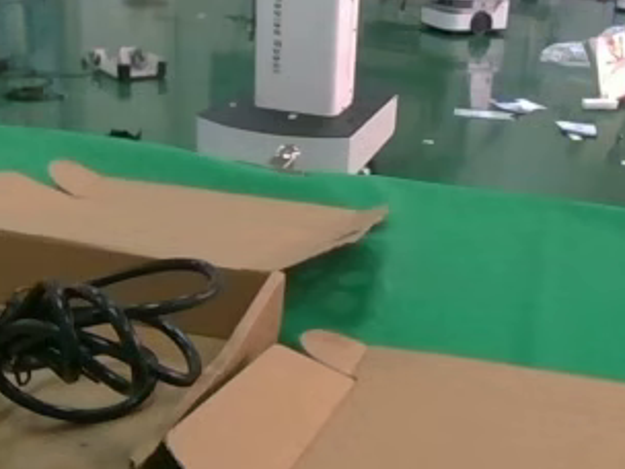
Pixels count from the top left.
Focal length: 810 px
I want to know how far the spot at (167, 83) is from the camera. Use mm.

4042 millimetres.

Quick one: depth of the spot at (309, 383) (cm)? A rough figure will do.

44 centimetres.

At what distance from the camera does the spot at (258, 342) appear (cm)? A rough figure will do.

45 centimetres.

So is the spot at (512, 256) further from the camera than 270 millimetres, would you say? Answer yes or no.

Yes.

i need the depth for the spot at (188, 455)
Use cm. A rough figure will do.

34 centimetres.

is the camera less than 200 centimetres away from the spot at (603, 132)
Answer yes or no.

No.

